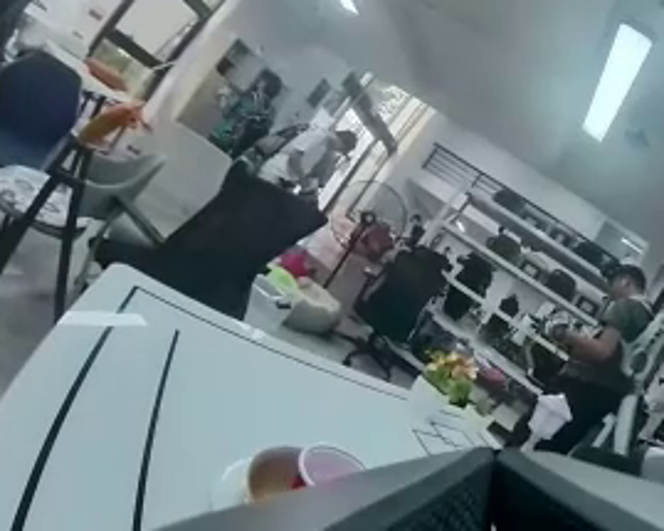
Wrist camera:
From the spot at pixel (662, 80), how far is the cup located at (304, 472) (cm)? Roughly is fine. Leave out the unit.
278
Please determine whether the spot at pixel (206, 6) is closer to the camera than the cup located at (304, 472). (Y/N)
N.
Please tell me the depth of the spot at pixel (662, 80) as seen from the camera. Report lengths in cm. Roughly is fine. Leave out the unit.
159
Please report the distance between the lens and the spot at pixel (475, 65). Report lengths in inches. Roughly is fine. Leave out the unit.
126
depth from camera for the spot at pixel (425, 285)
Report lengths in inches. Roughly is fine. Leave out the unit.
126
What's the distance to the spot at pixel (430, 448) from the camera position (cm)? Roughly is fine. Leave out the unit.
58
